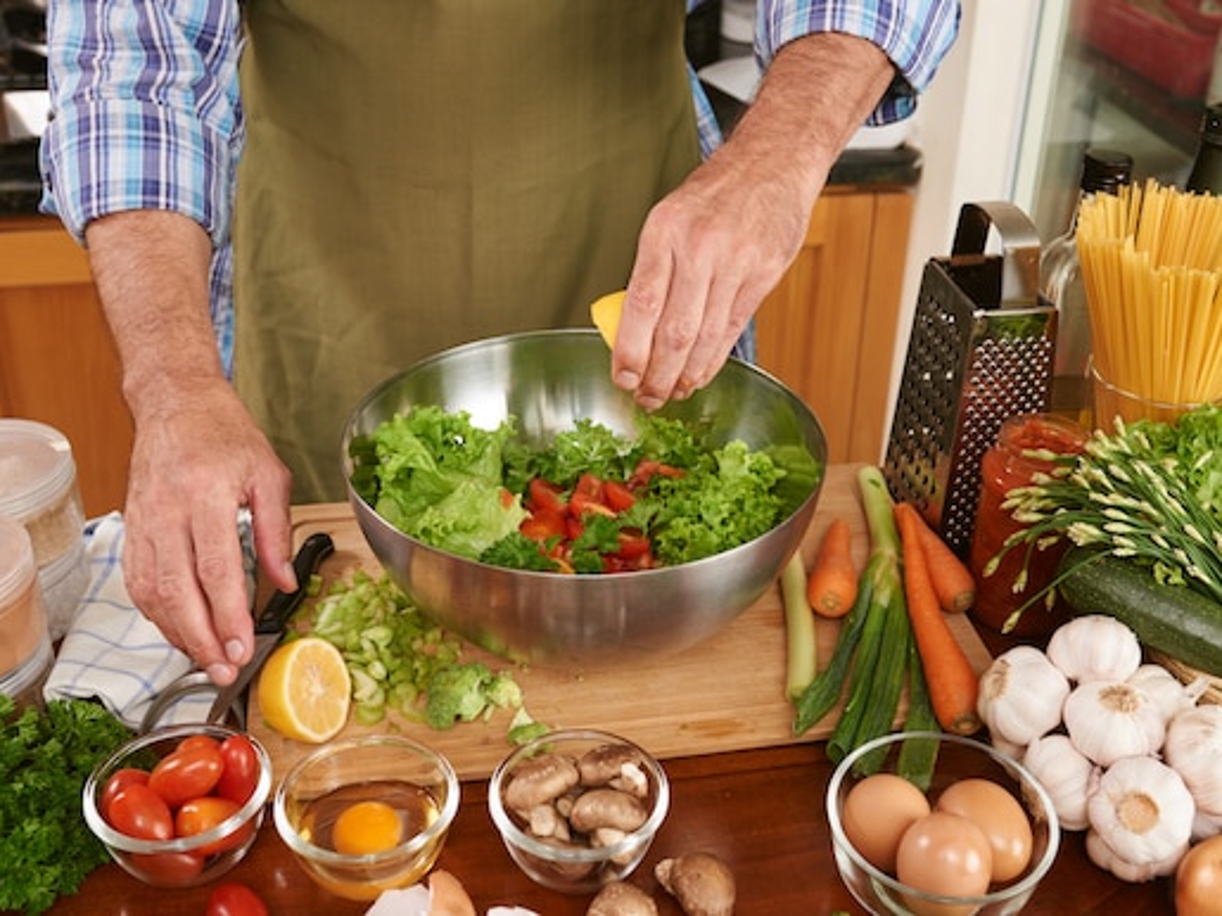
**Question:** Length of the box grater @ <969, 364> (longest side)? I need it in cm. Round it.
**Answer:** 21 cm

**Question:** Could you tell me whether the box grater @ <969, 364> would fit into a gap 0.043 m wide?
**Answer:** no

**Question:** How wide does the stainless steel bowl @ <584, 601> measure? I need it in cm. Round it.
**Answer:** 26 cm

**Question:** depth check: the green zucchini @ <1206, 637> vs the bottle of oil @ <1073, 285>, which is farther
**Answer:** the bottle of oil

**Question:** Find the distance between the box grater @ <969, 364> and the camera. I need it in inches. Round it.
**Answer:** 53 in

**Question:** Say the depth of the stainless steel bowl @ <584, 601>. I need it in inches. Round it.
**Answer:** 47 in

